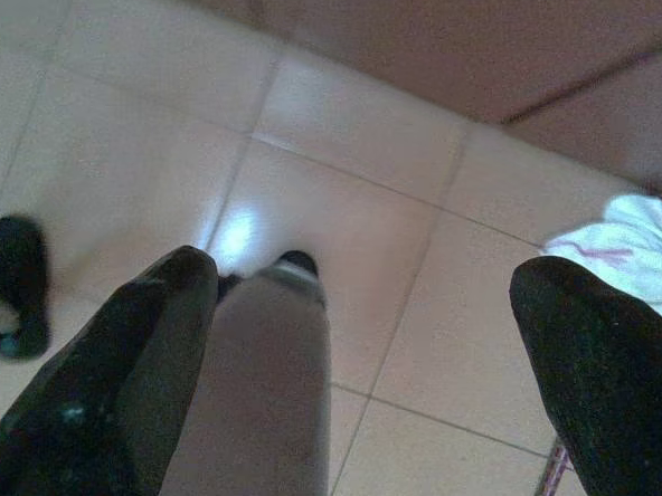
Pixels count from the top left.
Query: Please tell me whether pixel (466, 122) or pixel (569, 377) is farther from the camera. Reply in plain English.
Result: It would be pixel (466, 122).
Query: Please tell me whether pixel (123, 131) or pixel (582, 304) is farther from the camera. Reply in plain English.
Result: It would be pixel (123, 131).
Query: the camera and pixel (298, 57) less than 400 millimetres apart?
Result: no
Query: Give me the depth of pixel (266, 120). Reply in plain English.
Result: Depth: 634 millimetres.
